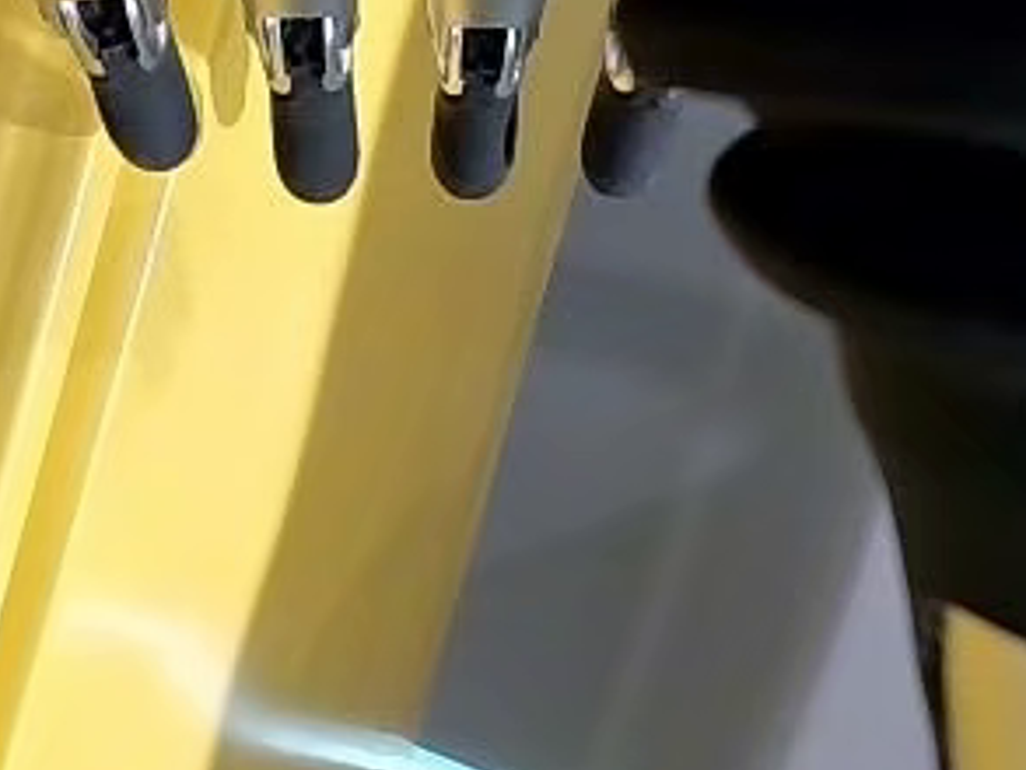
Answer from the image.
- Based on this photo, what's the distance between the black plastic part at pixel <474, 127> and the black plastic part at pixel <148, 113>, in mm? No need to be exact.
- ~48 millimeters
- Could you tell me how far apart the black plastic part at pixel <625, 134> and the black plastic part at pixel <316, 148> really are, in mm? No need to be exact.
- ~46 millimeters
